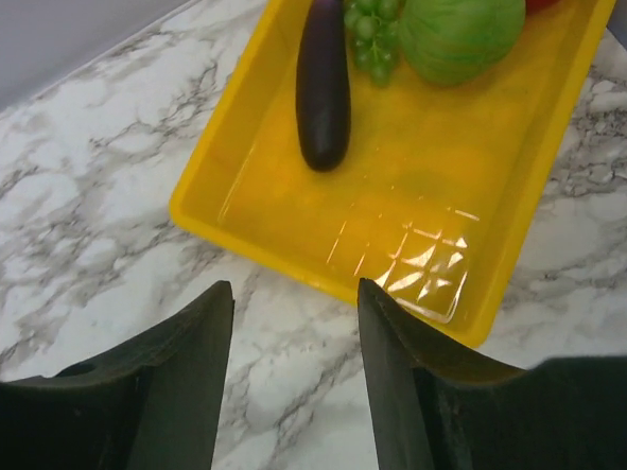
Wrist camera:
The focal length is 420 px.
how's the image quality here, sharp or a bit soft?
a bit soft and grainy
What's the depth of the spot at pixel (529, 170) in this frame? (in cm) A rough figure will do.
about 29 centimeters
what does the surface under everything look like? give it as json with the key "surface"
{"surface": "white marble pattern with grey veins"}
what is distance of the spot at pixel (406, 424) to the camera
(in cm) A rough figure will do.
about 7 centimeters
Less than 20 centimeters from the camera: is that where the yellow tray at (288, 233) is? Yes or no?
no
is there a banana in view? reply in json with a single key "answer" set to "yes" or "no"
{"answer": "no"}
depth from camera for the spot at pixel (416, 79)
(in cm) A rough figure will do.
about 37 centimeters
